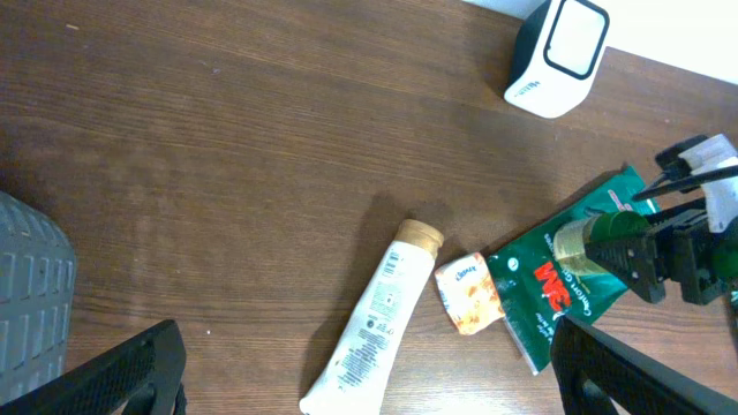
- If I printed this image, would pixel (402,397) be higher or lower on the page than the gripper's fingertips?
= lower
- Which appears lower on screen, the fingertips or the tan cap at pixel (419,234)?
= the fingertips
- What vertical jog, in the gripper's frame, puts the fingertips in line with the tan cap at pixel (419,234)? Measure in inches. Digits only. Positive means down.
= 4.5
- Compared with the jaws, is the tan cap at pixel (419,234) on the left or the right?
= right
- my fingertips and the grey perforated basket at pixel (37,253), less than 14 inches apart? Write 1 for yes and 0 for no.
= 1
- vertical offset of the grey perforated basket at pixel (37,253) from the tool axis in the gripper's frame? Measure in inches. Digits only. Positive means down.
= 1.9
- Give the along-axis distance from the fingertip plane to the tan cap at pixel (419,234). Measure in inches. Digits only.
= 9.9
